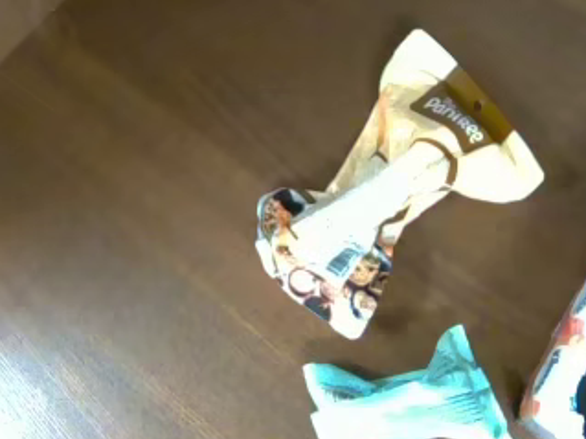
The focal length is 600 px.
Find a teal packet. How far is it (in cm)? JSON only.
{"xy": [434, 403], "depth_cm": 36.2}
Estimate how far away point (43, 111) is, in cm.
55.3
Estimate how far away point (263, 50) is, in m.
0.54
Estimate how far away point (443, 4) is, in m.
0.53
